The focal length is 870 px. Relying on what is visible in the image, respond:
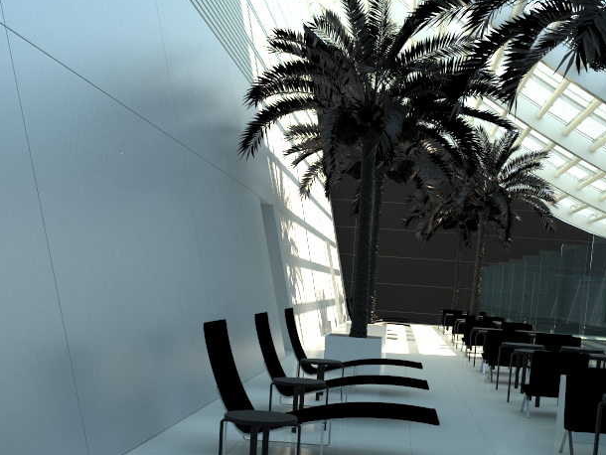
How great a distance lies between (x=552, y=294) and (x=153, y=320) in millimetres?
13584

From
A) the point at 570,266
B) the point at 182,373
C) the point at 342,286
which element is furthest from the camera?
the point at 342,286

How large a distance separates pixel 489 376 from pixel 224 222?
18.7ft

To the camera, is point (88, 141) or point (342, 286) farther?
point (342, 286)

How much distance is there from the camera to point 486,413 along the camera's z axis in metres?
10.9

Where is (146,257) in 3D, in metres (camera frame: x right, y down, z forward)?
(-1.59, 0.32, 9.04)

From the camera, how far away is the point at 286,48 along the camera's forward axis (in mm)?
14720

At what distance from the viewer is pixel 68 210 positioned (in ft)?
23.4

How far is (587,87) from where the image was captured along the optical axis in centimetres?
2125

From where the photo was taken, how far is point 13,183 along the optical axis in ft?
20.4

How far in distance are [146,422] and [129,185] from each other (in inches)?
96.0

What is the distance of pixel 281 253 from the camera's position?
781 inches

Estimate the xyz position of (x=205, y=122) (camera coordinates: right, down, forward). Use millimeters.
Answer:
(-1449, -1510, 13598)

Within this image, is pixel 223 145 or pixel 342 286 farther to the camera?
pixel 342 286

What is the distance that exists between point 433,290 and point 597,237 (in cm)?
2531

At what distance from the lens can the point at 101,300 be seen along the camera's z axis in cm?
745

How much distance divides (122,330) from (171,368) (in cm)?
143

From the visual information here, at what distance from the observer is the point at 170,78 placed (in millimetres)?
11786

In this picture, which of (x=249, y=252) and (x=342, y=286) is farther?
(x=342, y=286)

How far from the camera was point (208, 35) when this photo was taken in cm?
1530

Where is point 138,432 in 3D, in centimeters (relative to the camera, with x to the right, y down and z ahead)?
(-148, 182, 765)

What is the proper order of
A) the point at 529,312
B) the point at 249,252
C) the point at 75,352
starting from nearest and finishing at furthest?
the point at 75,352 → the point at 249,252 → the point at 529,312

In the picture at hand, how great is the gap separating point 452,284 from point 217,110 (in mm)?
26639
